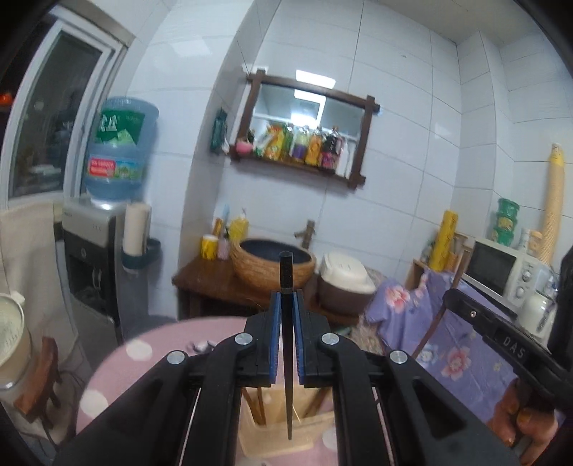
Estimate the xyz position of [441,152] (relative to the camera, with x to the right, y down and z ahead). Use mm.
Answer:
(1038, -590, 1119)

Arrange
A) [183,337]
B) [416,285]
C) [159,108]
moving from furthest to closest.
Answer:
1. [416,285]
2. [159,108]
3. [183,337]

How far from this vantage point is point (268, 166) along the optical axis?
116.7 cm

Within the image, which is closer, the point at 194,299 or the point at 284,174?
the point at 194,299

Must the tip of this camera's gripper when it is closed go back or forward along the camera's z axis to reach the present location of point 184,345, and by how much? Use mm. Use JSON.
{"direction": "forward", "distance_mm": 348}

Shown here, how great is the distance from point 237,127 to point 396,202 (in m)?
1.030

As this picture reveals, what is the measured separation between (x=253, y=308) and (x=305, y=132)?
90.0 centimetres

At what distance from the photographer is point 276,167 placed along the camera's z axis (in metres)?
1.169

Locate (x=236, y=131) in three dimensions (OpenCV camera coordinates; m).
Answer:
(-0.284, -0.613, 1.106)

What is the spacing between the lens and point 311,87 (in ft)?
3.326

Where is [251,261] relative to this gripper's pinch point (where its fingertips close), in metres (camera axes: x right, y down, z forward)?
(-0.139, 0.047, 0.715)

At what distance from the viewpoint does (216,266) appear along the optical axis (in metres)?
1.027

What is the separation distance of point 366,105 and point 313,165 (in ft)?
1.663

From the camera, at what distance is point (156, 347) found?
17.03 inches

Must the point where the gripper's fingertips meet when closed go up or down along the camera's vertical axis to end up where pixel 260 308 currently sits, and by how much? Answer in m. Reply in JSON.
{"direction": "down", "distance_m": 0.227}

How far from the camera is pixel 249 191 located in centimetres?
119.7

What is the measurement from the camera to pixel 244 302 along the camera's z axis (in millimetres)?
821

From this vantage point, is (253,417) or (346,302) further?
(346,302)

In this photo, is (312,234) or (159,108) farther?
(312,234)

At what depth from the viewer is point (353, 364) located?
0.062 meters

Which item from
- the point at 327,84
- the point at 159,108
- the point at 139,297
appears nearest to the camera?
the point at 159,108

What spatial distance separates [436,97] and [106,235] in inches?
77.73

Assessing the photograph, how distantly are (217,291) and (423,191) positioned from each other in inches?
51.53

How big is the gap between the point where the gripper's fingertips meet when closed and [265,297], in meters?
0.754

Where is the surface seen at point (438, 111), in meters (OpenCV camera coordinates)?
(1.041, -0.887, 1.049)

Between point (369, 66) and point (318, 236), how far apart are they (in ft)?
3.820

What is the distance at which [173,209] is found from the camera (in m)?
0.814
